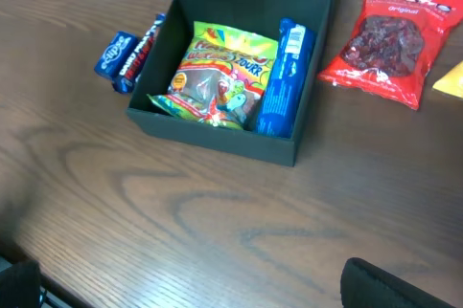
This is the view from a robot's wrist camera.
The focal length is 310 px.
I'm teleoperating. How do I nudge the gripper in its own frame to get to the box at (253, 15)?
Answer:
8 centimetres right, 9 centimetres up, 38 centimetres forward
